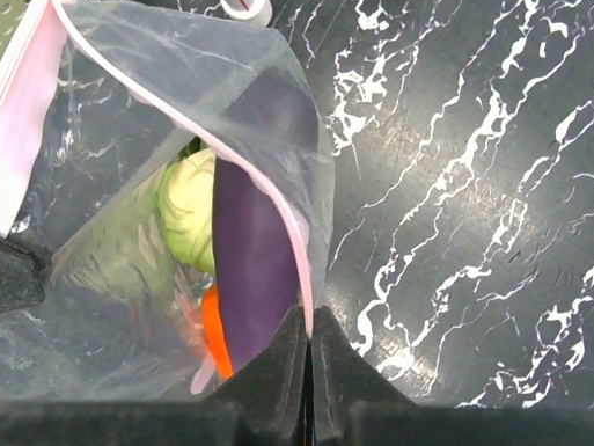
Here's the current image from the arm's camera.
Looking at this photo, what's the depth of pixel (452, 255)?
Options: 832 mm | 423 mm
423 mm
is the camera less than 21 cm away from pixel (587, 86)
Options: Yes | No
No
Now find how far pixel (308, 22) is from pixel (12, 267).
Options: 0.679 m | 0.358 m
0.358 m
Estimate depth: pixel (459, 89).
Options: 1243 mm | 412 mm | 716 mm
412 mm
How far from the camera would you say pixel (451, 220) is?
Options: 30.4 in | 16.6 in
16.6 in
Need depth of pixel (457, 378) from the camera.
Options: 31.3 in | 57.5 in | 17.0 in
17.0 in
